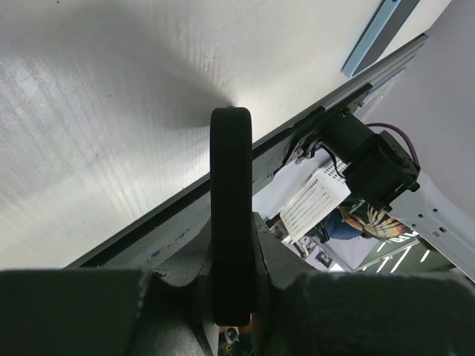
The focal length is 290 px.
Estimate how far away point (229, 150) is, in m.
0.10
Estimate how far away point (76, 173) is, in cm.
14.3
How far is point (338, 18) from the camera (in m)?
0.22
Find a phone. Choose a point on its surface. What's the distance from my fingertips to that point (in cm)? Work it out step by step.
Where the fingertips would meet: at (236, 216), depth ≈ 14.9 cm
Phone: at (231, 170), depth ≈ 9.8 cm
Forward = object depth − fingertip depth = 9.8 − 14.9 = -5.1 cm
Right of the fingertips ≈ -0.1 cm
Down from the fingertips ≈ -2.1 cm
Total distance = √(forward² + right² + down²) = √((-5.1)² + (-0.1)² + (-2.1)²) = 5.5 cm
